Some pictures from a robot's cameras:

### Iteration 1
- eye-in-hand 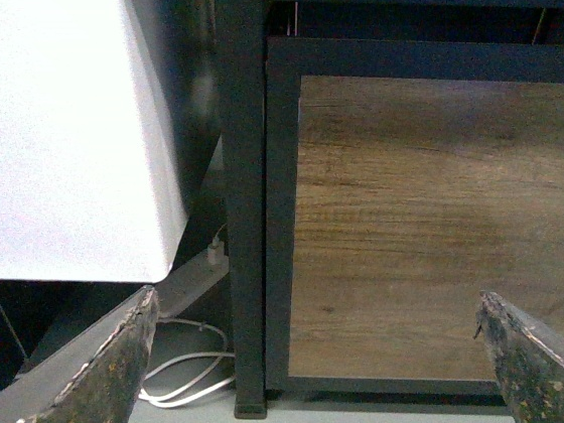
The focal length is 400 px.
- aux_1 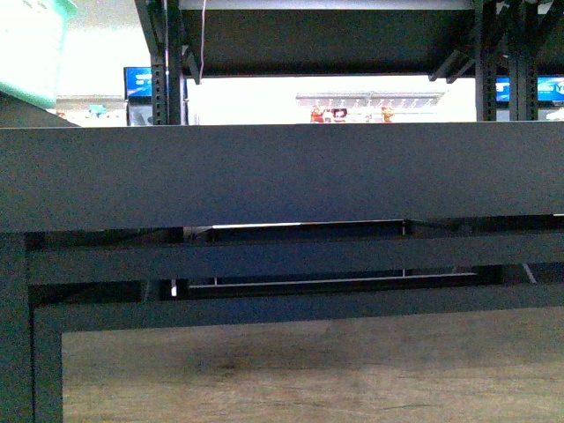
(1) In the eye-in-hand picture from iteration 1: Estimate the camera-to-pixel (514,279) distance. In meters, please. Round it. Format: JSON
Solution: {"value_m": 0.44}
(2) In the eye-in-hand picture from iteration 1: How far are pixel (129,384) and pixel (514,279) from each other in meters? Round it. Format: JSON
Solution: {"value_m": 0.46}

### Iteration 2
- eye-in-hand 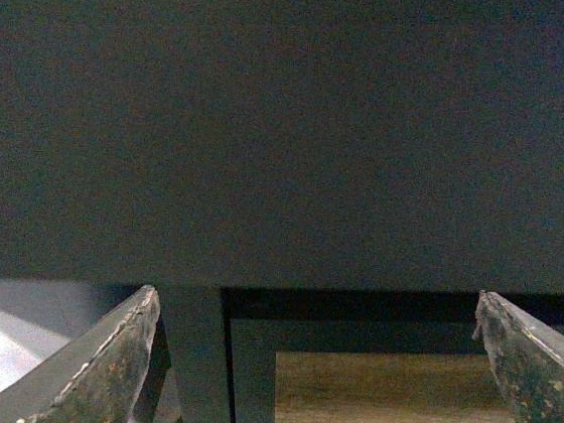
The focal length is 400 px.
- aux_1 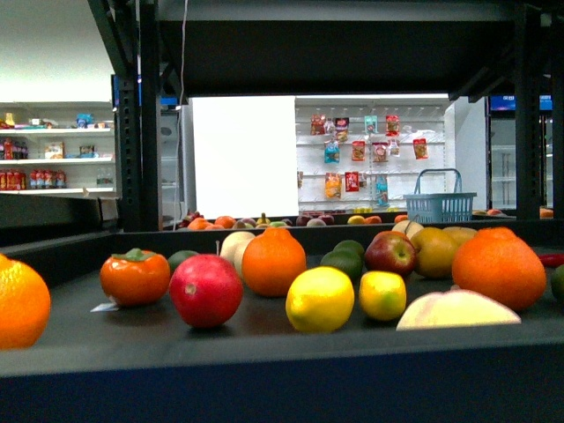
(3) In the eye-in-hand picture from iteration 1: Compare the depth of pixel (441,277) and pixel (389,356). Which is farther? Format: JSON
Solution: {"value": "pixel (389,356)"}
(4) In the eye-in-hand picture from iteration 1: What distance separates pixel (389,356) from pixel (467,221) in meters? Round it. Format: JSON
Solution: {"value_m": 0.23}
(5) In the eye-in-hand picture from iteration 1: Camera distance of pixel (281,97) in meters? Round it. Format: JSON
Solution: {"value_m": 0.34}
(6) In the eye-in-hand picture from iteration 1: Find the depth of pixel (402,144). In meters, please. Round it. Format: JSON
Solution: {"value_m": 0.36}
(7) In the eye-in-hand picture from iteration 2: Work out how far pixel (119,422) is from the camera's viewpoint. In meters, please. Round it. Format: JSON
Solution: {"value_m": 0.08}
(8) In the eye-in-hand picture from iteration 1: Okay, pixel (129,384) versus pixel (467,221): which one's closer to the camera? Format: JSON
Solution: {"value": "pixel (129,384)"}
